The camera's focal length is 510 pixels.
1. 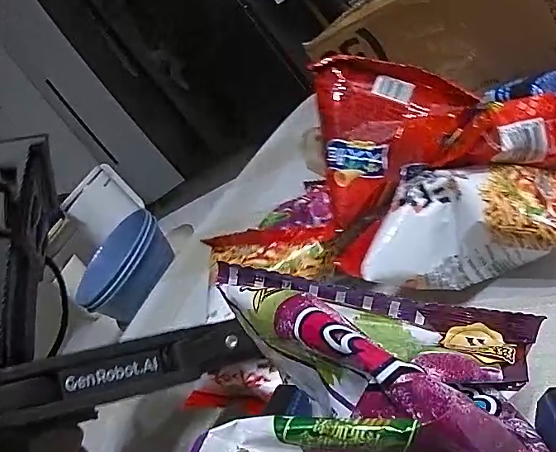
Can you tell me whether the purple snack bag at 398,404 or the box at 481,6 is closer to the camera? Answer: The purple snack bag
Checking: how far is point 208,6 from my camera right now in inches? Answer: 84.2 inches
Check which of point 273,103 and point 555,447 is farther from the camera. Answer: Point 273,103
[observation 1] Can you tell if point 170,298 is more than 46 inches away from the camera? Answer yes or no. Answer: No
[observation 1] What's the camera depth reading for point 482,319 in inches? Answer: 5.4 inches
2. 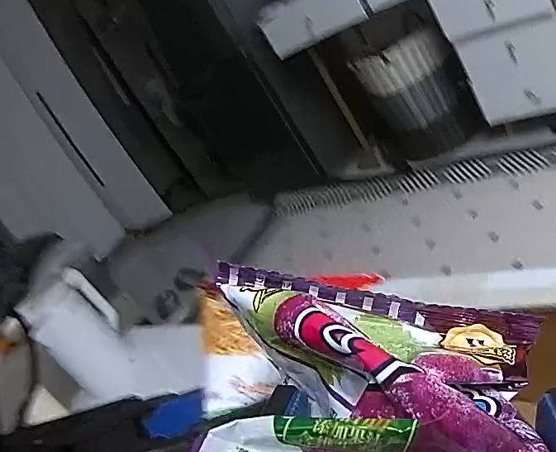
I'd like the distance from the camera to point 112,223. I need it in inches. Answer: 139.7 inches
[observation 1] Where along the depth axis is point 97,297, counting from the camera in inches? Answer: 29.3 inches
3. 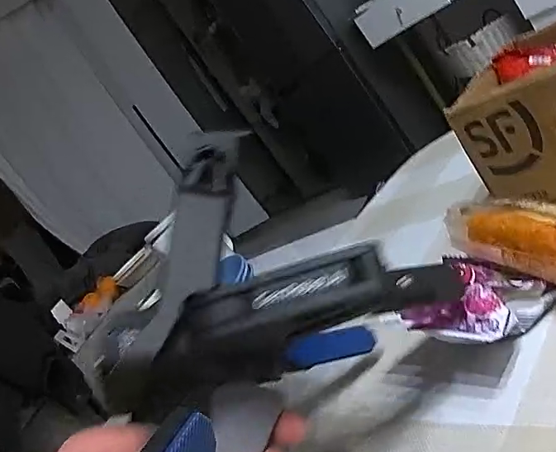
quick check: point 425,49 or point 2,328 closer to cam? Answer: Point 2,328
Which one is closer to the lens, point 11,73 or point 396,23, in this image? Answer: Point 396,23
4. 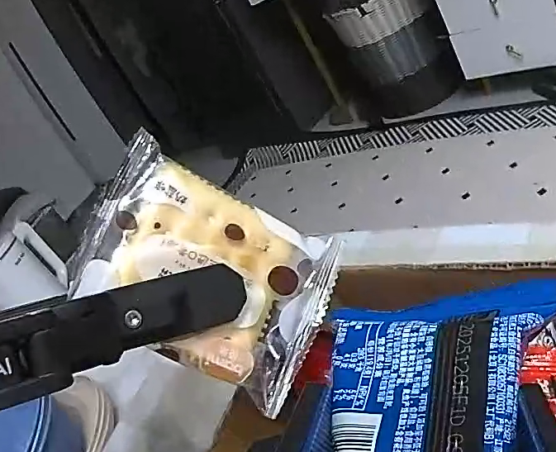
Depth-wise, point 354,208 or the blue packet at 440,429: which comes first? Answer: The blue packet at 440,429
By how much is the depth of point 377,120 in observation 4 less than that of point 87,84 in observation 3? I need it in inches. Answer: 64.7 inches
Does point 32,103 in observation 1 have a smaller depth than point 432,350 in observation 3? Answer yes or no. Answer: No
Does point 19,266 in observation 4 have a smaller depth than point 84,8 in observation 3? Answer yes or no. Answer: Yes
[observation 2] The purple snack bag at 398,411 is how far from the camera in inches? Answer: 3.9 inches
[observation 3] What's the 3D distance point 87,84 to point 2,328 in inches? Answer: 119.9 inches
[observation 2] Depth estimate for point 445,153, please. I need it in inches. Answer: 69.8 inches
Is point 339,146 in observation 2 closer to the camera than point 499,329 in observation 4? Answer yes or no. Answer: No
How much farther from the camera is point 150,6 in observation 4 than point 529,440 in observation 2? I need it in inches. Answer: 75.6 inches
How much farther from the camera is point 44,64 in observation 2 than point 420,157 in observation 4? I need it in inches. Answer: 52.2 inches
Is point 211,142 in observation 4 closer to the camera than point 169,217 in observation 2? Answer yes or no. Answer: Yes
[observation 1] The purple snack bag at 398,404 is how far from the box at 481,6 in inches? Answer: 10.7 inches
